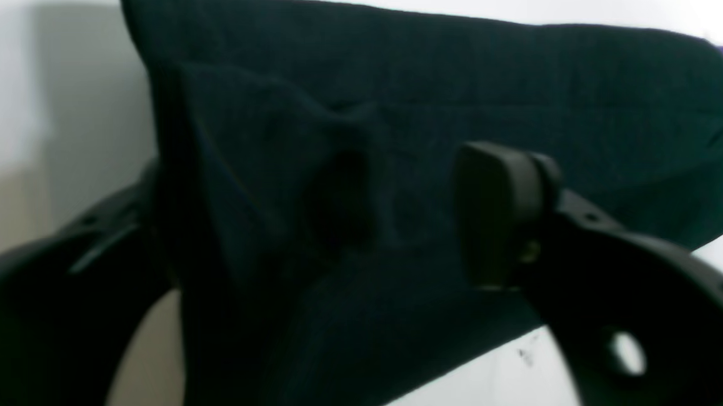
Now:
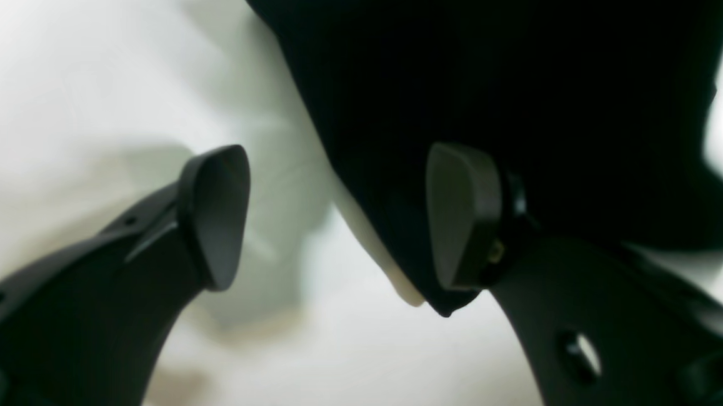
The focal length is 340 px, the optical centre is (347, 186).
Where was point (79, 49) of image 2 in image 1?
out of view
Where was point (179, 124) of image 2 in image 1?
[513, 11]
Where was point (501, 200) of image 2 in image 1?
on the gripper
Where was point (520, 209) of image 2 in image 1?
on the gripper
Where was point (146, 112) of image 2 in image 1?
out of view
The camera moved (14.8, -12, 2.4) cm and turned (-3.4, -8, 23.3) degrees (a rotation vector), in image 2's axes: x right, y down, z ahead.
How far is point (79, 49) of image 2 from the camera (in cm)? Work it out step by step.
Match in image 1: out of view, so can't triangulate
Estimated depth ≈ 14.7 cm
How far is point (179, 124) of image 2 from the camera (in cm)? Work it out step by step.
Match in image 1: (513, 11)
Lens distortion: small
Corrected for the turn = (513, 11) rotated by (3.4, 8, -23.3) degrees = (484, -96)
Shift in x = 484 - 179 = 305 px
Pixels from centre = 484 - 347 = 137 px
Depth = (focal length × move right - pixels from centre × move ahead) / shift = (340 × 14.8 - 137 × 2.4) / 305 = (5032 - 328.8) / 305 = 4703.2 / 305 = 15.4 cm
